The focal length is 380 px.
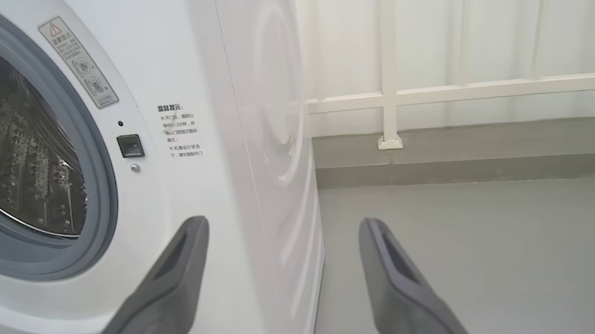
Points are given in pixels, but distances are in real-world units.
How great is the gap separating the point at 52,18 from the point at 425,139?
103.7 cm

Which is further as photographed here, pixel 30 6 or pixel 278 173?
pixel 278 173

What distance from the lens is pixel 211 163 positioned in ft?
0.987

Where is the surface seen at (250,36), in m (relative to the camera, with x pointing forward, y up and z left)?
(0.378, 0.126, 0.046)

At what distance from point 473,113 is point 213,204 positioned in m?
1.052

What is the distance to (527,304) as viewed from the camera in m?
0.655

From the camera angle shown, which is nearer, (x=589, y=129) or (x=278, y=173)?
(x=278, y=173)

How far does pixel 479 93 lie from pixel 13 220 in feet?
3.571

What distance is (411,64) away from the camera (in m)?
1.092

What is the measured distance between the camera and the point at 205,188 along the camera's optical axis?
31.3 centimetres

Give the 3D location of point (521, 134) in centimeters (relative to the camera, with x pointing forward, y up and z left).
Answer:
(111.8, 8.8, -62.4)

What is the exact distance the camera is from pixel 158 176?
32.6 cm

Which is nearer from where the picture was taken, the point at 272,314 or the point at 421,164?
the point at 272,314

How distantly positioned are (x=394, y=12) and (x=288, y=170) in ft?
2.290

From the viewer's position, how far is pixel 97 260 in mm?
399

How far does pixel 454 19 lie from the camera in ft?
3.395

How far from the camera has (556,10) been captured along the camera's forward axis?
1.003 meters

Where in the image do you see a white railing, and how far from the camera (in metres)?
[514,82], 1.063 metres
